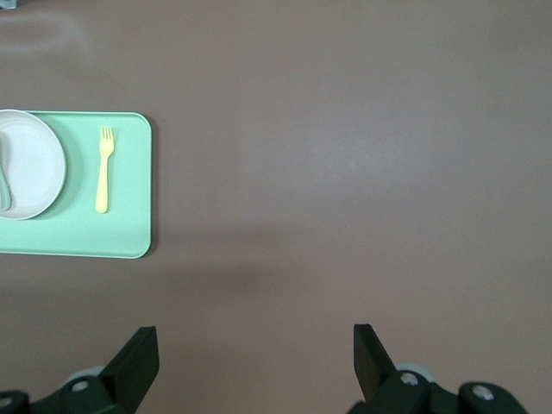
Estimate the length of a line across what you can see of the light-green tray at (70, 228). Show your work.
True span ≈ 26.6 cm
Opposite edges: (75, 256), (76, 112)
Span in the image = √((76 - 75)² + (256 - 112)²) = 144 px
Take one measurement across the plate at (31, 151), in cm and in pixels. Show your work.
True span ≈ 18.6 cm
Opposite edges: (32, 115), (32, 216)
Span in the image = 216 - 115 = 101 px
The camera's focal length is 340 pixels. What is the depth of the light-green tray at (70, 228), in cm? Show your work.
Distance from the camera = focal length · true span / span in the image = 340 · 26.6 / 144 = 62.8 cm
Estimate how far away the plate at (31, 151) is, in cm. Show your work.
Distance from the camera = focal length · true span / span in the image = 340 · 18.6 / 101 = 62.6 cm
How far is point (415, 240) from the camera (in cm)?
58.6
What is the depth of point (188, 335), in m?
0.622
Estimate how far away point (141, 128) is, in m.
0.602
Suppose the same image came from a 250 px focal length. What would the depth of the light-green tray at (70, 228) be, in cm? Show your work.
Distance from the camera = focal length · true span / span in the image = 250 · 26.6 / 144 = 46.2 cm
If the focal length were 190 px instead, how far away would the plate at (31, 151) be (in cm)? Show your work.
Distance from the camera = focal length · true span / span in the image = 190 · 18.6 / 101 = 35.0 cm
